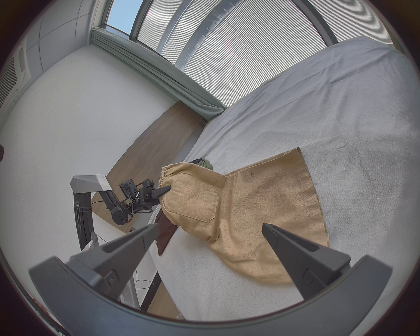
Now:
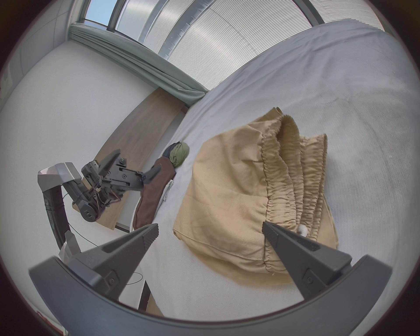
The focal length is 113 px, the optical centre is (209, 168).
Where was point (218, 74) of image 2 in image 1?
[236, 91]
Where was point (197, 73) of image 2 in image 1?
[216, 89]
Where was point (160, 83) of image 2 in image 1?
[180, 96]
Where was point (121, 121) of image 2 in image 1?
[143, 131]
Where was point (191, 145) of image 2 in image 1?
[214, 164]
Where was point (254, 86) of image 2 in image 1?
[275, 115]
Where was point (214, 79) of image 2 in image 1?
[231, 96]
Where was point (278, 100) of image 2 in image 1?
[298, 138]
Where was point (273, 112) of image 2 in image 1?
[294, 152]
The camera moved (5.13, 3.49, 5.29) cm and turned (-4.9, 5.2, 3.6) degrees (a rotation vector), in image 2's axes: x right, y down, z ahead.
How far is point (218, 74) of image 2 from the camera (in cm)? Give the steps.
In image 1: (236, 91)
Lens distortion: too large to triangulate
Estimated depth ≈ 95.2 cm
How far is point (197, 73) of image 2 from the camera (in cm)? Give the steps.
In image 1: (216, 89)
Lens distortion: too large to triangulate
Estimated depth ≈ 97.4 cm
